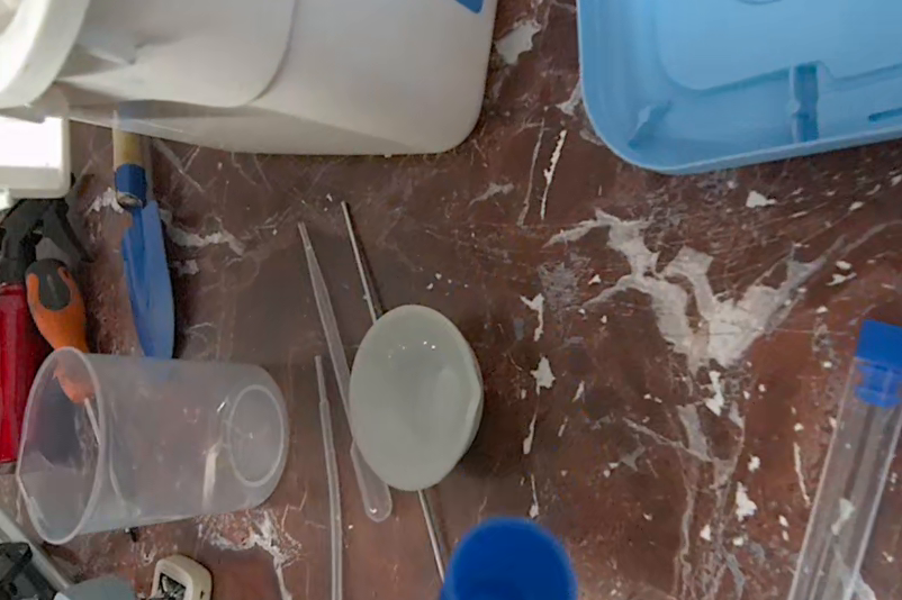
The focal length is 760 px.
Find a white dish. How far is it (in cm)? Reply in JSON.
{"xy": [416, 393], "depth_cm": 30.1}
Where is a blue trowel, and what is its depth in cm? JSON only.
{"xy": [146, 270], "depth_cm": 46.0}
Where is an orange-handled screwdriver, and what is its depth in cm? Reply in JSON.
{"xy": [56, 303], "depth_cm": 50.5}
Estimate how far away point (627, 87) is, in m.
0.265
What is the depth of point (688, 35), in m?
0.251
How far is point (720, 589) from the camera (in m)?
0.234
